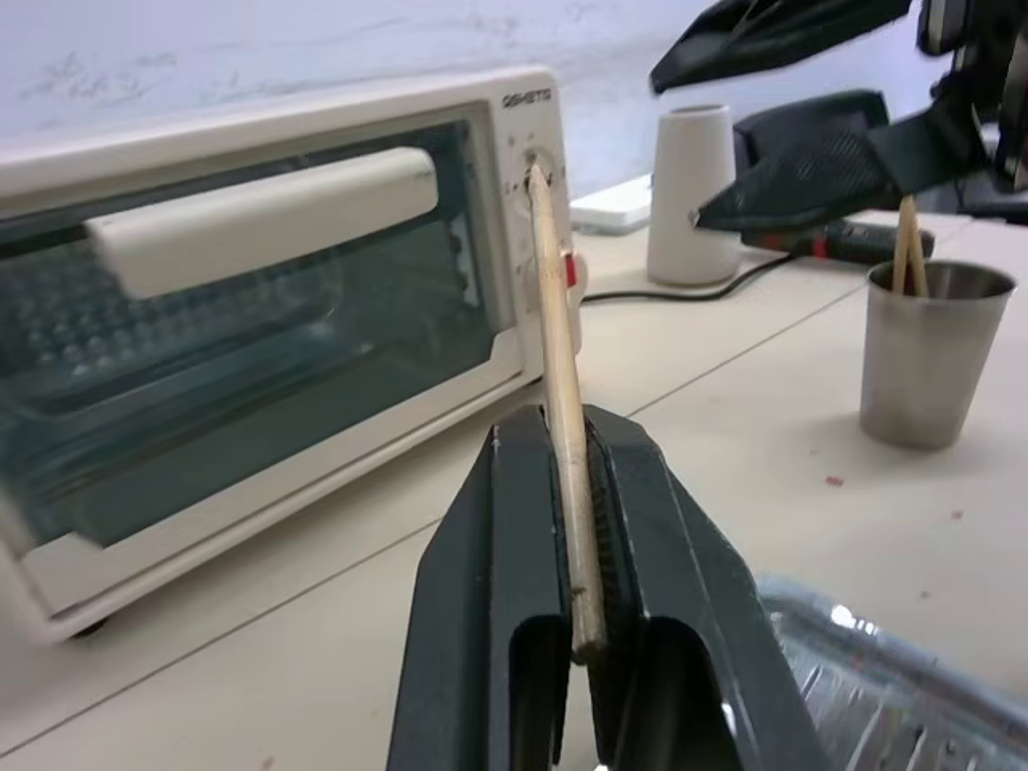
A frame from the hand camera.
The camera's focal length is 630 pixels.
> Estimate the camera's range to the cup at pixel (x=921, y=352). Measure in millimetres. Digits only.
296
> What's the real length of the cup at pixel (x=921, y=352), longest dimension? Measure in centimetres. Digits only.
9.6
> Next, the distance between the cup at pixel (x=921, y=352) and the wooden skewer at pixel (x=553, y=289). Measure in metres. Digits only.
0.260
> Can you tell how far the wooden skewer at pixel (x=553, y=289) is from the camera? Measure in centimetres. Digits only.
11.8
